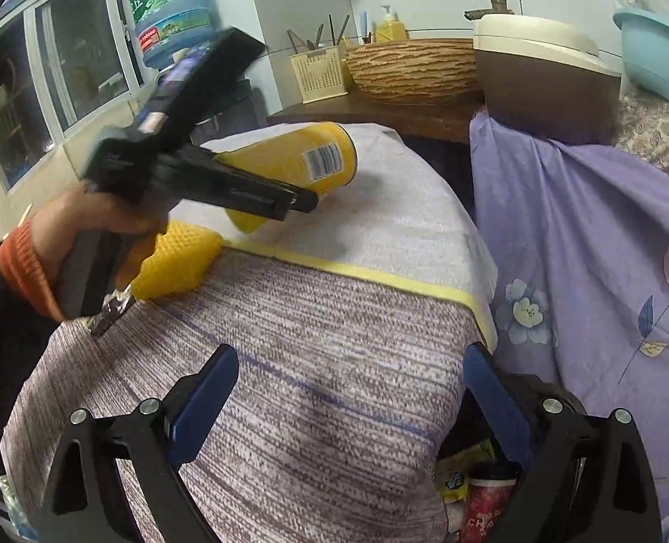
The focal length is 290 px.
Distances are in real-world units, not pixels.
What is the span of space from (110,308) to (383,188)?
31.4 centimetres

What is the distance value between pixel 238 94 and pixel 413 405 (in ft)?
2.885

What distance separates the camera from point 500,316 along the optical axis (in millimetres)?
502

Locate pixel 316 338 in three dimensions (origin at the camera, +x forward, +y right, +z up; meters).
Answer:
(0.177, -0.011, -0.042)

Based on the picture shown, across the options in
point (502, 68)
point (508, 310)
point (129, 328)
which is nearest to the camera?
point (129, 328)

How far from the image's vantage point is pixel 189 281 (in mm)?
236

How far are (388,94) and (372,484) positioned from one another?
61.1cm

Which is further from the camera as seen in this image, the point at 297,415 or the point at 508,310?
the point at 508,310

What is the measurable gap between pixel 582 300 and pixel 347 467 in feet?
1.370

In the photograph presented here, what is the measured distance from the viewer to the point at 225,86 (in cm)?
12.4

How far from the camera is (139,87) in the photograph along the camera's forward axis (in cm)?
76.7

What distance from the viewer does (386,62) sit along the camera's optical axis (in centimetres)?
43.2

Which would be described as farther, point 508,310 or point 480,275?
point 508,310

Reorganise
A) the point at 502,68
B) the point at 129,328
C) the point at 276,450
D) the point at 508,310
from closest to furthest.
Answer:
1. the point at 276,450
2. the point at 129,328
3. the point at 502,68
4. the point at 508,310

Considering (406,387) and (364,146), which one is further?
(364,146)

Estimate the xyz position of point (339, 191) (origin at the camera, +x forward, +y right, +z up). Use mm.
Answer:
(297, 5, 84)

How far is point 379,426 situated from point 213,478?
98 millimetres

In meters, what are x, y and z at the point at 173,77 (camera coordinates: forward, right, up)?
(0.105, -0.082, 0.096)

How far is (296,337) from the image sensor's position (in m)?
0.181

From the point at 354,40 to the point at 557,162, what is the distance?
0.853 meters

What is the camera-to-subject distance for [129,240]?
0.147 metres

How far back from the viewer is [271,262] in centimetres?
23.9

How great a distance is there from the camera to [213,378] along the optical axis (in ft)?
0.292
